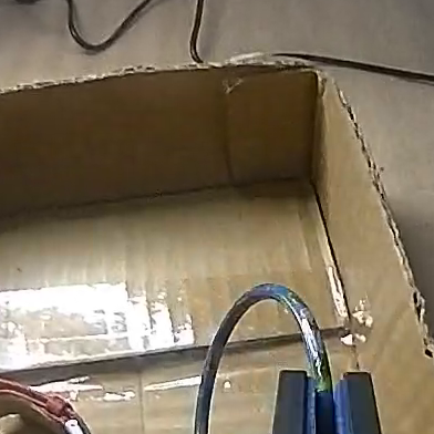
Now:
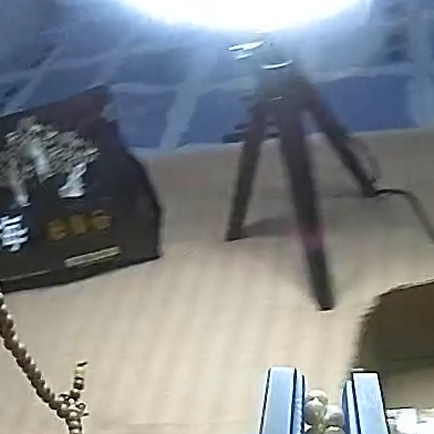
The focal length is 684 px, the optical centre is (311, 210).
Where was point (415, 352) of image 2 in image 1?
[2, 205]
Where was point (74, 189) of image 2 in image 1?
out of view
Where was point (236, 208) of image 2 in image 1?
out of view
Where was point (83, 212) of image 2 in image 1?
out of view
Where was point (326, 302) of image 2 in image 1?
out of view
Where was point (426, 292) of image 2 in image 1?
out of view
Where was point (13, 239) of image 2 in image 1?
out of view
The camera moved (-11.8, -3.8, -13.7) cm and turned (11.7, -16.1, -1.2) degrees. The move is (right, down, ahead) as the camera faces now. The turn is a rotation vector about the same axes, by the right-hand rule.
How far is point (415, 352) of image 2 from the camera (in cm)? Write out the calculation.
Match in image 1: (2, 205)
Lens distortion: too large to triangulate
Depth by eye ≈ 43.1 cm
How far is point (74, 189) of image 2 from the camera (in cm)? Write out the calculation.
Match in image 1: out of view, so can't triangulate
Depth by eye ≈ 53.7 cm
